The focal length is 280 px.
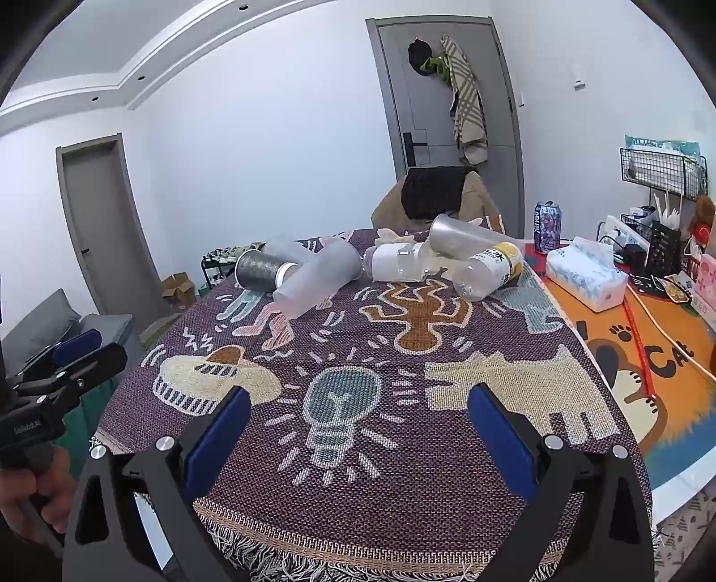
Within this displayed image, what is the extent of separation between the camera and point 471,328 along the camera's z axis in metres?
0.330

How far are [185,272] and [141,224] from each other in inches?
30.25

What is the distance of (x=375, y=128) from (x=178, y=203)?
1811 millimetres

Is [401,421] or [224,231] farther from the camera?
[224,231]

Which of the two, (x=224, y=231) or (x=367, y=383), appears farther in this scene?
(x=224, y=231)

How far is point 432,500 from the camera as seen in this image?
0.525 feet

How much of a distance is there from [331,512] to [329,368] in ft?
0.561

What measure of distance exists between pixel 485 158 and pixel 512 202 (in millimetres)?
404

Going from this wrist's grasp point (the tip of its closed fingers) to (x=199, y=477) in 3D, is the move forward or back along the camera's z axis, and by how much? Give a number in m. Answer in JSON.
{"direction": "back", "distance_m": 0.067}

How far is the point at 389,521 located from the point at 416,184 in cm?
115.5

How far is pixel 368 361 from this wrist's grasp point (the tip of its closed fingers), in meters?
0.184

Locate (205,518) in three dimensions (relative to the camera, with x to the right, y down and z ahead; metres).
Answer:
(-0.130, 0.180, 0.154)

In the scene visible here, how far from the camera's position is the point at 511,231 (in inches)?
67.14

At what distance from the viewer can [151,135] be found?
1.627 meters

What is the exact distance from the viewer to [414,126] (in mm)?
1482

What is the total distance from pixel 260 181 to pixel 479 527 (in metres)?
2.172

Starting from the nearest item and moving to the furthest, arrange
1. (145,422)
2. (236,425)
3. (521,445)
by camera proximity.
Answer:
(521,445) < (236,425) < (145,422)

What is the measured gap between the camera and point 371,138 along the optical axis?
1.576m

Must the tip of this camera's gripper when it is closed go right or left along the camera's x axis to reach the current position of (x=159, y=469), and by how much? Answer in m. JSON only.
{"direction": "left", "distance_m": 0.056}

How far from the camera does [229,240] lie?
210.9 centimetres

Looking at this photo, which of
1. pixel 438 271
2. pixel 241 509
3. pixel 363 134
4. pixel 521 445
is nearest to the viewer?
pixel 521 445

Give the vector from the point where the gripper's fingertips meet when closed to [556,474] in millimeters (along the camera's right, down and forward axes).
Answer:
(52, 9, -80)

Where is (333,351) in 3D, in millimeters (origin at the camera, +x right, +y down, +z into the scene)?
(-31, 55, 341)

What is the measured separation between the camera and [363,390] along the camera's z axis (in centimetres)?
27.5

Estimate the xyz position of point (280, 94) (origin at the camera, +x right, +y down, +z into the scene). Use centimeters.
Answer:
(-54.5, -150.3, 145.8)

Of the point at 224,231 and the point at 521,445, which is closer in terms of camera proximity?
the point at 521,445

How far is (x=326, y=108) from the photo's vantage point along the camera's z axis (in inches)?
58.92
